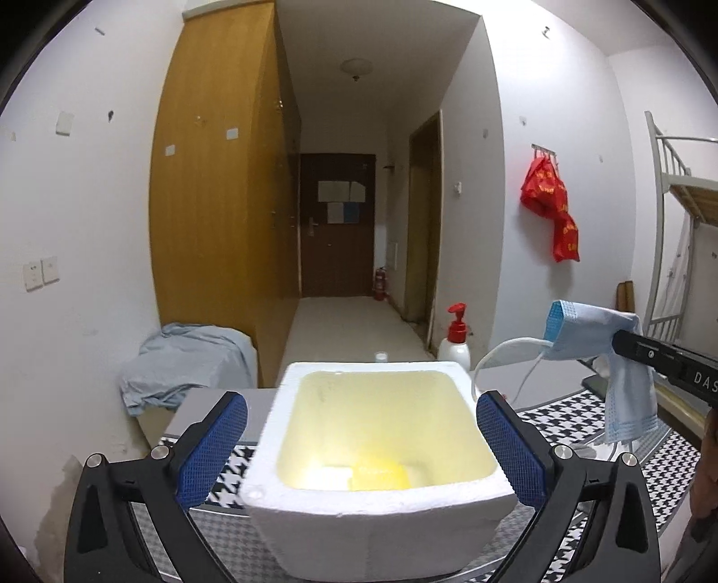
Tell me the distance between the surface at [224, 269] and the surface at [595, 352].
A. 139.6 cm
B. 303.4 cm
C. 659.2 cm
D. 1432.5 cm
A. 139.6 cm
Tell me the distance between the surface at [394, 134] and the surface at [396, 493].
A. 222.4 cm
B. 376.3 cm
B. 376.3 cm
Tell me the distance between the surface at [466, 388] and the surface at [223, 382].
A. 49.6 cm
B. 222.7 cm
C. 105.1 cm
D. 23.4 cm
C. 105.1 cm
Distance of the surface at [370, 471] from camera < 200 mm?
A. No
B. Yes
A. No
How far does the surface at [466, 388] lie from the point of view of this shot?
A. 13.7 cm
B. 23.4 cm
B. 23.4 cm
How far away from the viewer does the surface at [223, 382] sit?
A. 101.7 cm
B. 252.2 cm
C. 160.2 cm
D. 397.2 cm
A. 101.7 cm
